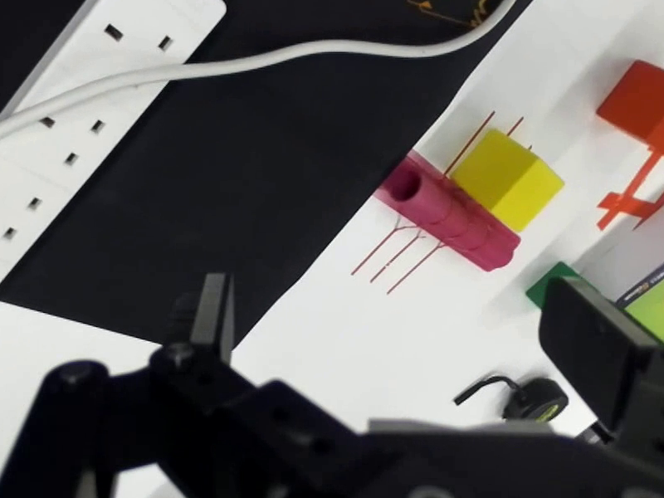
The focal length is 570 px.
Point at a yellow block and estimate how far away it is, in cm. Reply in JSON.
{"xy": [501, 174], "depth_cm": 41.0}
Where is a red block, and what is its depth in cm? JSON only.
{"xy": [656, 106], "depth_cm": 43.0}
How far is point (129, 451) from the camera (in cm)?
11.1
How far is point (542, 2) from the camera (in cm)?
38.1
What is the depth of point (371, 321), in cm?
51.5
